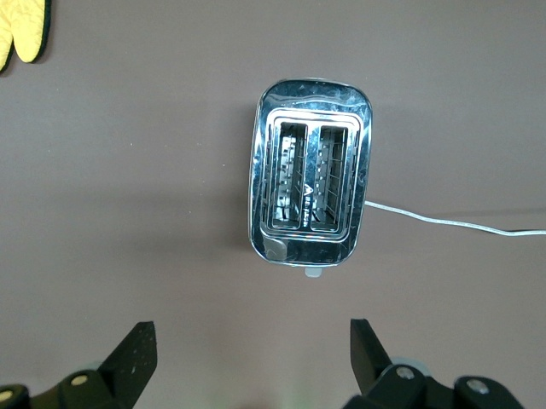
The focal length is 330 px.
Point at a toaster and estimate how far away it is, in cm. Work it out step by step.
Location: (311, 170)
Opposite edges: (300, 265), (317, 79)
Apparent size = sqrt((317 - 300)**2 + (265 - 79)**2) = 187 px
Physical size ~ 24.3 cm
Depth = focal length * physical size / apparent size = 330 * 24.3 / 187 = 42.9 cm
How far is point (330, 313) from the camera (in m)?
0.656
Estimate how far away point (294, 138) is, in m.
0.537
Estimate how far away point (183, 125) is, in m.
0.598
